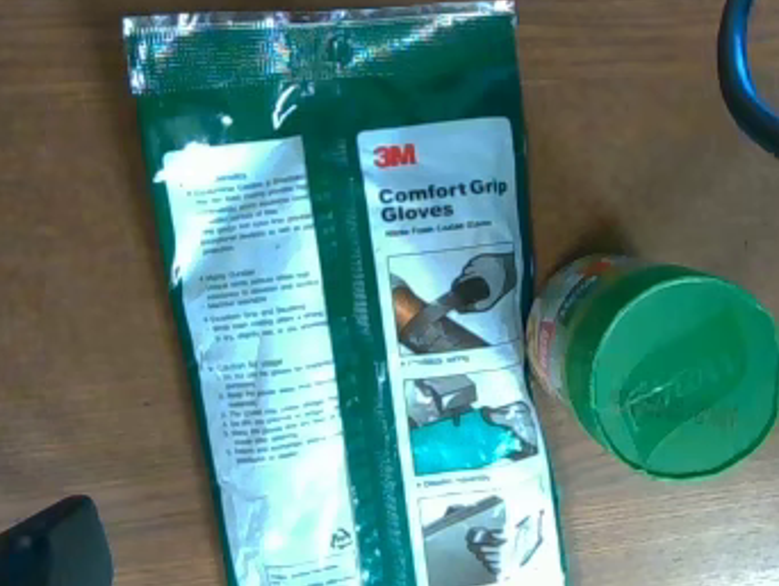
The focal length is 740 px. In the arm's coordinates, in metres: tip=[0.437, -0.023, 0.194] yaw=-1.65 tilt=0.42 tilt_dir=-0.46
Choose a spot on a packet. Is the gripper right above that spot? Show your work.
Packet: at (333, 119)
Going straight down, the gripper lands at: (400, 327)
Offset right in the picture ≈ -0.025 m
Offset up in the picture ≈ 0.077 m
Picture right, in the arm's axes = (cos(yaw), sin(yaw)) = (cos(-1.65), sin(-1.65)) = (-0.079, -0.997)
Picture up, in the arm's axes = (-sin(yaw), cos(yaw)) = (0.997, -0.079)
Move = offset right × picture right + offset up × picture up = -0.025 × (-0.079, -0.997) + 0.077 × (0.997, -0.079) = (0.079, 0.019) m
Target = tip + move = (0.437, -0.023) + (0.079, 0.019) = (0.516, -0.004) m
Distance to move = √(0.079² + 0.019²) = 0.081 m
Lined up (within 0.02 m)? 0.081 ≥ 0.02, so no
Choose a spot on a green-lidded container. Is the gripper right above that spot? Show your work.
Green-lidded container: at (657, 350)
Going straight down, the gripper lands at: (400, 327)
Offset right in the picture ≈ 0.074 m
Offset up in the picture ≈ 0.002 m
Picture right, in the arm's axes = (cos(yaw), sin(yaw)) = (cos(-1.65), sin(-1.65)) = (-0.079, -0.997)
Picture up, in the arm's axes = (-sin(yaw), cos(yaw)) = (0.997, -0.079)
Move = offset right × picture right + offset up × picture up = 0.074 × (-0.079, -0.997) + 0.002 × (0.997, -0.079) = (-0.004, -0.074) m
Target = tip + move = (0.437, -0.023) + (-0.004, -0.074) = (0.433, -0.097) m
Distance to move = √((-0.004)² + (-0.074)²) = 0.074 m
Lined up (within 0.02 m)? 0.074 ≥ 0.02, so no
